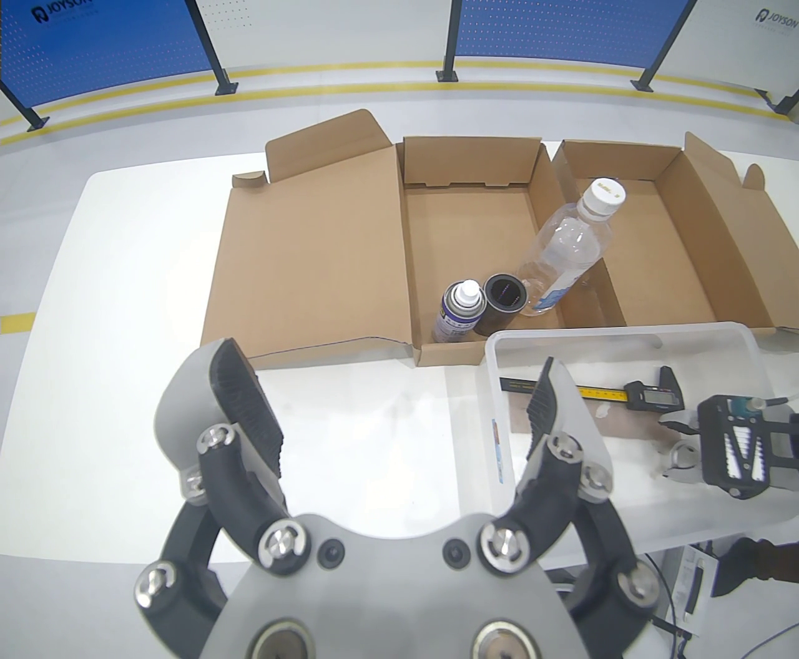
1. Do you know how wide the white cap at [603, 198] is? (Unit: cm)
Around 3 centimeters, I'd say.
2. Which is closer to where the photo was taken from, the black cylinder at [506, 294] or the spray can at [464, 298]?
The spray can is in front.
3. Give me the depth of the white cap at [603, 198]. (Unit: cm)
24 centimeters, roughly.
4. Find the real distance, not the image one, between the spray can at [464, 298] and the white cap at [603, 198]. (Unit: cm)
The distance is about 14 centimeters.
